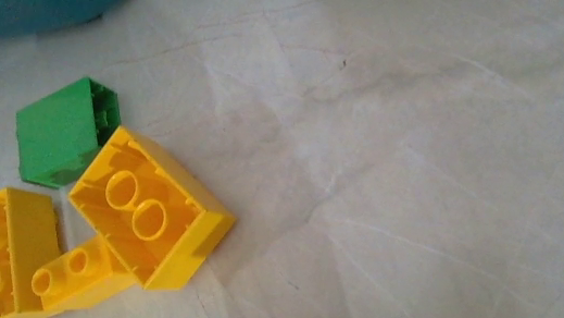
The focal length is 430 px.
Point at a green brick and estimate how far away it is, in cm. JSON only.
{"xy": [64, 129], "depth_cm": 16.3}
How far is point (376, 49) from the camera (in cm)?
14.5
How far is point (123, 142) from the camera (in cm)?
14.4
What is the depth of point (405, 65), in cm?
14.1
